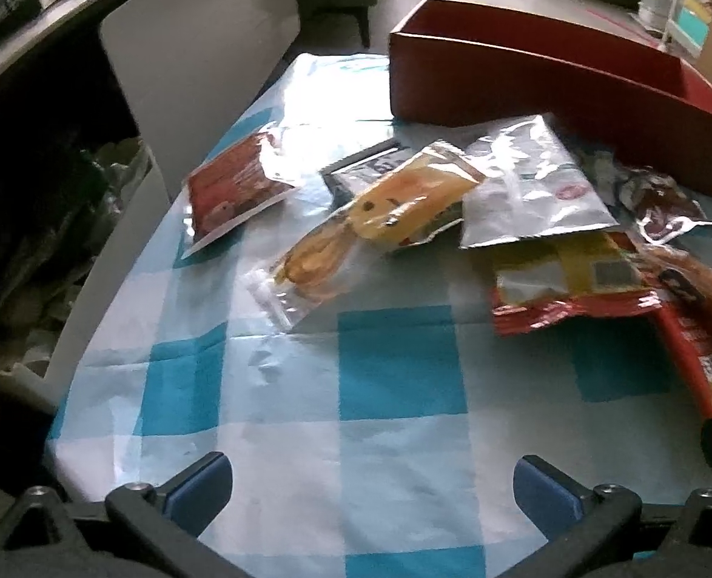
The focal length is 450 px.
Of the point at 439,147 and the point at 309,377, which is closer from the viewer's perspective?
the point at 309,377

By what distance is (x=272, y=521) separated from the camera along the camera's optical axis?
15.9 centimetres

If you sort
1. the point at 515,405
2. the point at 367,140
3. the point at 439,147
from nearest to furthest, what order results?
the point at 515,405 → the point at 439,147 → the point at 367,140

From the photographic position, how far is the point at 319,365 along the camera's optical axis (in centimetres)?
20.0

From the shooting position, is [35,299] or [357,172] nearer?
[357,172]

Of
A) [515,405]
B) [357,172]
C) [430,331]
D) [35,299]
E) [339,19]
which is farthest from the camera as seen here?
[339,19]

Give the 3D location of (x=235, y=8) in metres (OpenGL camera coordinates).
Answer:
(-0.171, 0.405, -0.538)

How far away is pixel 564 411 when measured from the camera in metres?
0.18

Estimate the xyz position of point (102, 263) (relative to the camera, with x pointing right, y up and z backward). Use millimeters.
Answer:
(-215, 28, -341)

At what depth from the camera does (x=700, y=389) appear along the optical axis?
15.3cm

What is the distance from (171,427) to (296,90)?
0.30 m

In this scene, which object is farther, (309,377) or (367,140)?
(367,140)

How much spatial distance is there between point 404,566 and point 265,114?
1.111ft

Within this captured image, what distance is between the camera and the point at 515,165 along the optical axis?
0.22m

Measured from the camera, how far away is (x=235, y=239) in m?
0.26

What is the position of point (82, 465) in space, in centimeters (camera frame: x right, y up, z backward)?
(-14.1, -8.4, -18.6)

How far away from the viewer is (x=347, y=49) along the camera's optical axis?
0.99 meters

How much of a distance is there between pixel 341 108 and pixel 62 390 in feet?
1.03

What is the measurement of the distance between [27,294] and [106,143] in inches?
6.29

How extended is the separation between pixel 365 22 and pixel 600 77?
85.1cm

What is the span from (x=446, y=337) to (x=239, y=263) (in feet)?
0.39

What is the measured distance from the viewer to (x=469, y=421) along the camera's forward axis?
7.11 inches

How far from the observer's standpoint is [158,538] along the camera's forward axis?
2.68 inches
